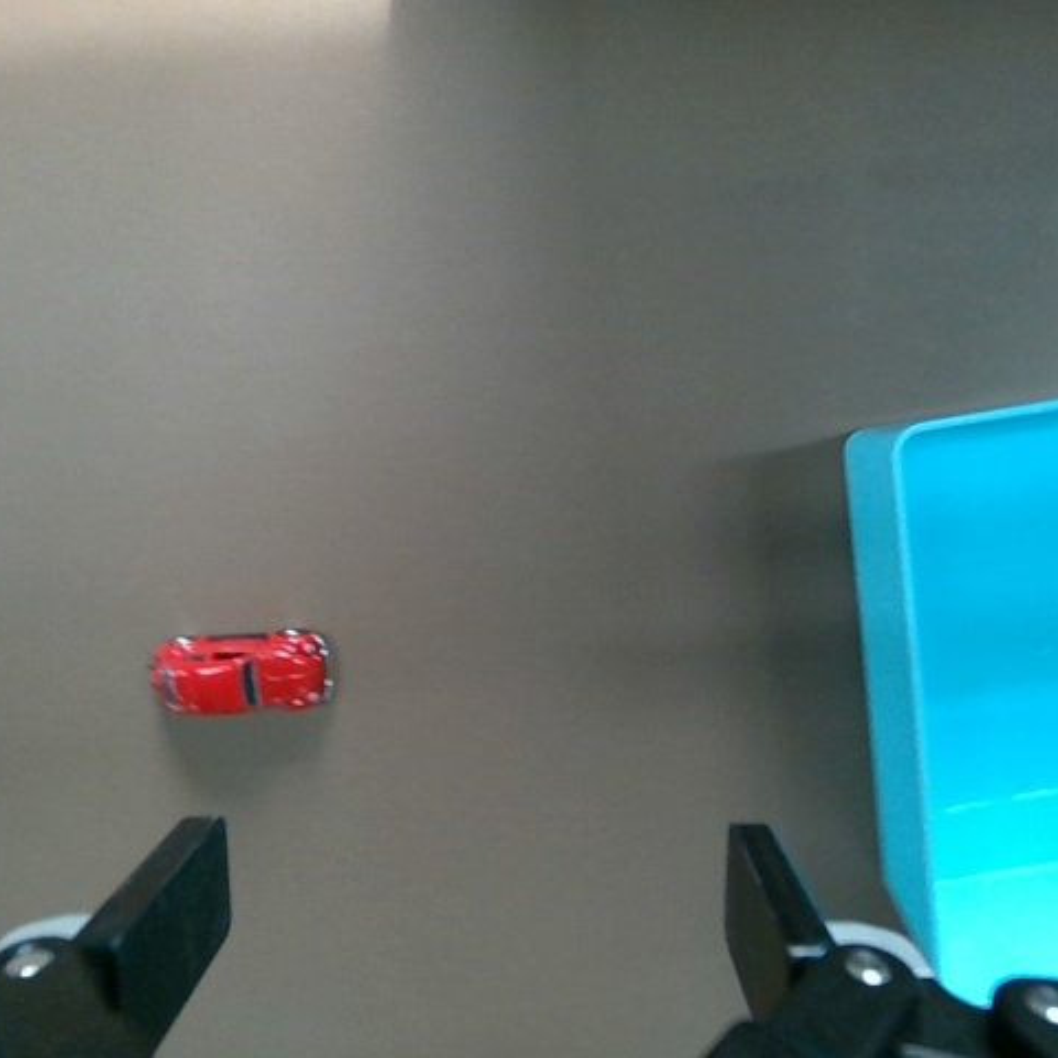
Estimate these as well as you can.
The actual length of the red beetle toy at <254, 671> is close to 10cm.
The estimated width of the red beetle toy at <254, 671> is 4cm.
